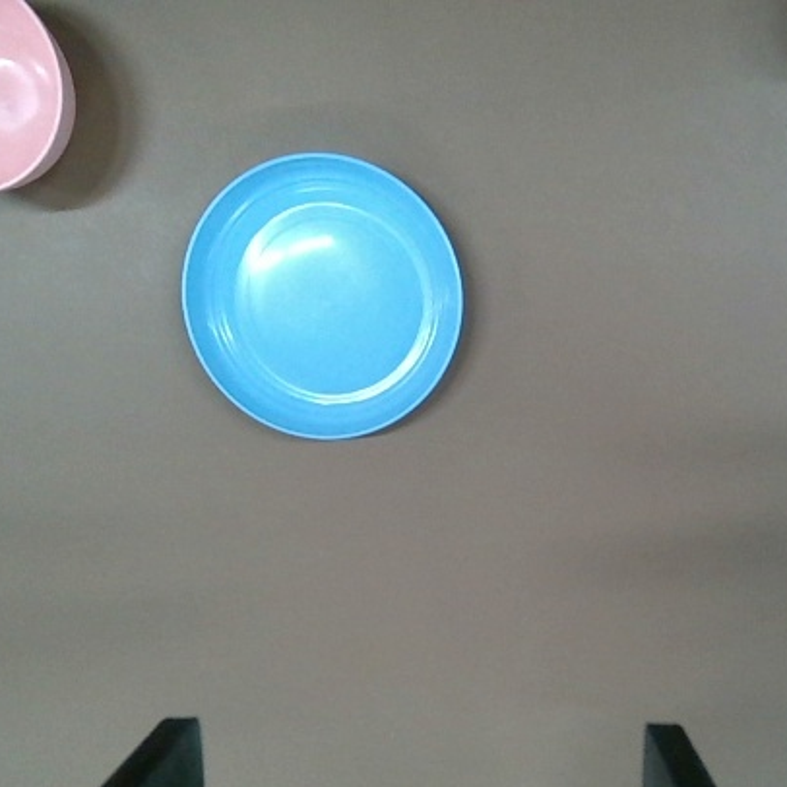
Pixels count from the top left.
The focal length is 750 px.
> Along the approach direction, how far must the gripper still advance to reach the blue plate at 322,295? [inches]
15.9 in
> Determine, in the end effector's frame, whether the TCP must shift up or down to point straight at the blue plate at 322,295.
up
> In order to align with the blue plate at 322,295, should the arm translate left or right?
left
